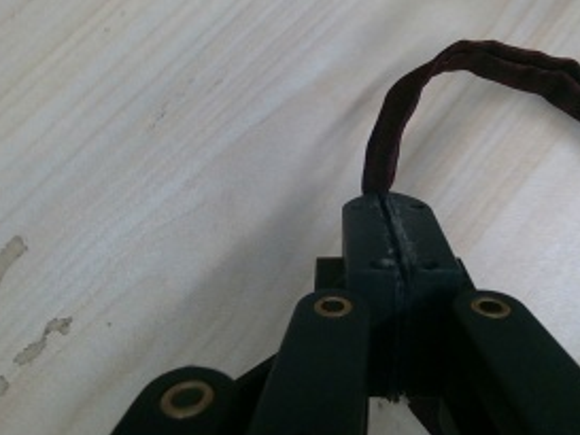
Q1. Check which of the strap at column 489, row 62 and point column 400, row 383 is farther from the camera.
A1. The more distant is the strap at column 489, row 62.

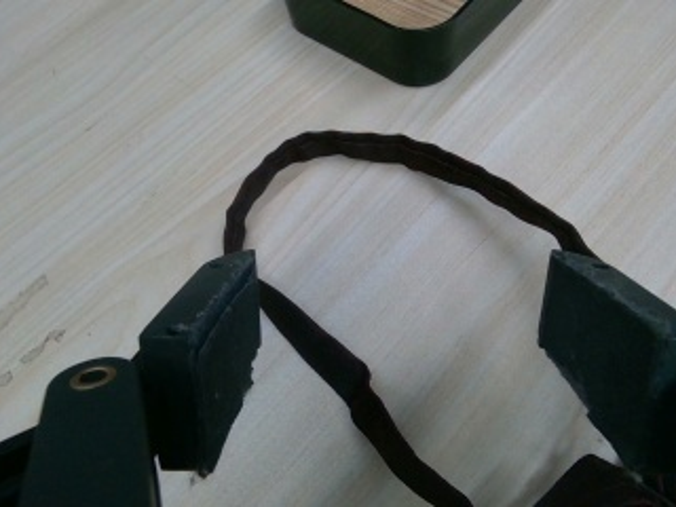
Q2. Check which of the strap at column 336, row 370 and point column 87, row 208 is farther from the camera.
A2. The more distant is point column 87, row 208.

